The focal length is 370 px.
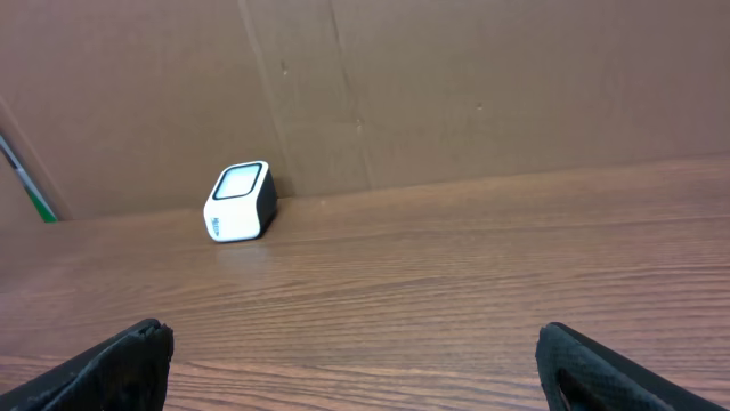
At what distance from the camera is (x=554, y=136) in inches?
21.82

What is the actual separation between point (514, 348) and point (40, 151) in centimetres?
101.5

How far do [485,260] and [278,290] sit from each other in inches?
9.51

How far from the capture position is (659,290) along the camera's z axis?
1.057 feet

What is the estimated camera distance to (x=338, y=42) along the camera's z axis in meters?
0.561

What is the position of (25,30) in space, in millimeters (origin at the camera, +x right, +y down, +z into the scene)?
(-623, -322, 681)

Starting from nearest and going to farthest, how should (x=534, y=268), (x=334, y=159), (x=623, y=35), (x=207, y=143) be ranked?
(x=534, y=268), (x=623, y=35), (x=334, y=159), (x=207, y=143)

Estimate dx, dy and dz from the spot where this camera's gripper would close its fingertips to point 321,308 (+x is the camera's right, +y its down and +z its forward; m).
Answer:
(-0.043, 0.077, 0.300)

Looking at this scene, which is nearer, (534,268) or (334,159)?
(534,268)

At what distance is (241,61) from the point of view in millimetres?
610

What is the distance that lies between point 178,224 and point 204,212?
0.174 meters

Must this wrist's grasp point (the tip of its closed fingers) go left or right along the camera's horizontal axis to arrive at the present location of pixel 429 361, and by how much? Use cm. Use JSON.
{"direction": "right", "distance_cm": 5.7}

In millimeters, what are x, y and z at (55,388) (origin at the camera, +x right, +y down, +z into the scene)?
(-51, 31, 61)

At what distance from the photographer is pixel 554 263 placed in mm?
384

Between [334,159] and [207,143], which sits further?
[207,143]

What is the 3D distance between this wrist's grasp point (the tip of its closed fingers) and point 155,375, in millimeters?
50

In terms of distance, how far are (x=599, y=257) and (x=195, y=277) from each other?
49.2cm

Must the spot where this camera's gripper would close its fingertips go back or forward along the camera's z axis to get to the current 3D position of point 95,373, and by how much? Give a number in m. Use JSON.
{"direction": "back", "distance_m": 0.026}

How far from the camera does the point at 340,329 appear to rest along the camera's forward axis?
363mm

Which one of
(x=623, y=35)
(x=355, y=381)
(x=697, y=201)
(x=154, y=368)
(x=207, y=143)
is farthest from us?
(x=207, y=143)

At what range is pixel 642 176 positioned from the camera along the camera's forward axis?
0.502 m

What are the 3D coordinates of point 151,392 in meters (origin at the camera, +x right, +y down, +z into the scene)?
(-0.049, 0.044, 0.086)

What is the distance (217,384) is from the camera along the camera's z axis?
0.331 metres

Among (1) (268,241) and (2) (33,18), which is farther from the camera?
(2) (33,18)

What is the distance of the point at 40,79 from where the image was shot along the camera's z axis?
72.5 cm

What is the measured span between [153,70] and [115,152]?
22.2 centimetres

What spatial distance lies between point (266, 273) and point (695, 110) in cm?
61.9
